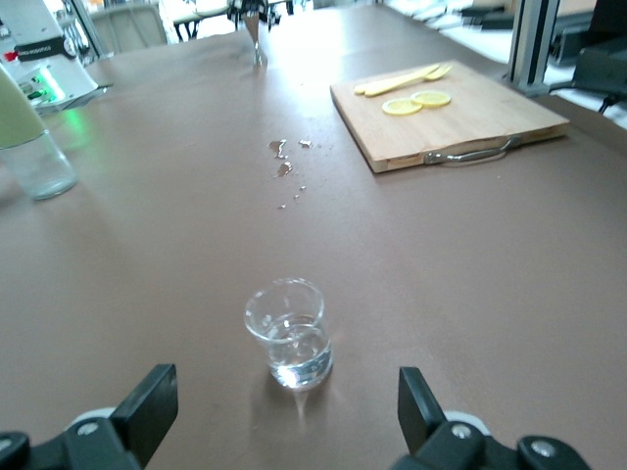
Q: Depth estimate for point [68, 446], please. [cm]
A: Approx. 9.9 centimeters.
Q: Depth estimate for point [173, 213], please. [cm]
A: Approx. 45.8 centimeters.
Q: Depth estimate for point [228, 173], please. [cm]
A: Approx. 52.1 centimeters.
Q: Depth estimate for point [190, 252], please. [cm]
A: Approx. 39.2 centimeters.
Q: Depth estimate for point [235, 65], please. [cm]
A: Approx. 104.7 centimeters.
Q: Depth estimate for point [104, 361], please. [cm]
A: Approx. 29.5 centimeters.
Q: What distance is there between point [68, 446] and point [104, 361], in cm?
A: Approx. 22.5 centimeters.
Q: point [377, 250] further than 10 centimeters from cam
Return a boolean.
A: True
